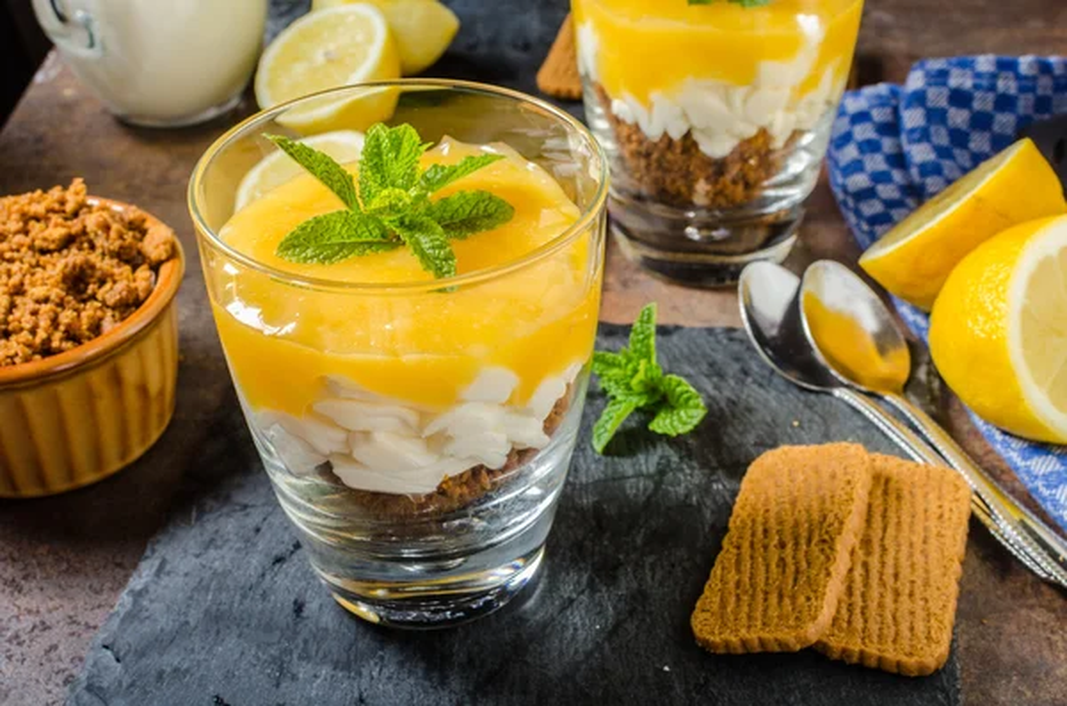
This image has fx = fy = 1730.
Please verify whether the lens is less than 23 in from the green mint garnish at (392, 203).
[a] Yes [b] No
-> a
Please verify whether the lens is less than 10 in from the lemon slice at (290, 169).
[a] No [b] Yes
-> a
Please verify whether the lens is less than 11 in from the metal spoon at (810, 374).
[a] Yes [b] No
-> b
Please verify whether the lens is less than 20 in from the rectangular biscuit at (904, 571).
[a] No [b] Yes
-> b
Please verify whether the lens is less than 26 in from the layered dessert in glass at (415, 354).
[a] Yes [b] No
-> a
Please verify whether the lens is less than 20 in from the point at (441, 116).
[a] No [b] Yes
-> b
